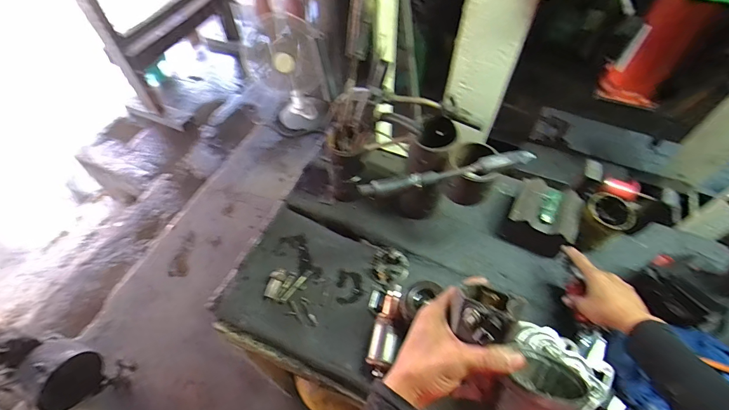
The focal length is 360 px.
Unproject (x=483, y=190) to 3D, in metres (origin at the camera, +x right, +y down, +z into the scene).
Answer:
(0.204, -0.026, 0.612)

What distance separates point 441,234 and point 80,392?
5.062 feet

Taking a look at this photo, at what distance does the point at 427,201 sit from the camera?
31.12 inches

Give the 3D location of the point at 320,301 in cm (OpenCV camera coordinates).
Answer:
(-9.0, 19.7, 72.3)

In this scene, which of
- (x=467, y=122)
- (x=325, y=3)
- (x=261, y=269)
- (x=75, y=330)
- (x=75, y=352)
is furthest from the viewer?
(x=325, y=3)

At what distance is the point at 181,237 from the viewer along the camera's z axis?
1815mm

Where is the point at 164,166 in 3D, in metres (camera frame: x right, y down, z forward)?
(-1.401, -0.269, 2.469)

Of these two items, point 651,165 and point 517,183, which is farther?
point 651,165

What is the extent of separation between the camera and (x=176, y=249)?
1769mm

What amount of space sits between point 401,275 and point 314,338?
21.4 centimetres

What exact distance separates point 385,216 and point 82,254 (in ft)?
7.71

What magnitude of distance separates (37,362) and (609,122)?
2.30 meters

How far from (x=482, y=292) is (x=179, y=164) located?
8.344 ft

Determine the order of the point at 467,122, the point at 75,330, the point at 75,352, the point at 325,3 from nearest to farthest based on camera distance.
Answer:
1. the point at 467,122
2. the point at 75,352
3. the point at 75,330
4. the point at 325,3

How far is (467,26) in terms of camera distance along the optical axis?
30.23 inches

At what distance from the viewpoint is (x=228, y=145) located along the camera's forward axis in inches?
102.92

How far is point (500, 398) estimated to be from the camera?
13.91 inches

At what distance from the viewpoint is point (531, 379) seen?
40.1 centimetres

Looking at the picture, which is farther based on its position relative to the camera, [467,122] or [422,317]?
[467,122]

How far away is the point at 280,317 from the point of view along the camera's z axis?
704 mm

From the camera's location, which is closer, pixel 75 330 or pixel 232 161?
pixel 75 330

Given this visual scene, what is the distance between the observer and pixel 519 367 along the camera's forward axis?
1.096ft

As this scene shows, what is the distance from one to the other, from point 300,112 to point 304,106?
50 millimetres
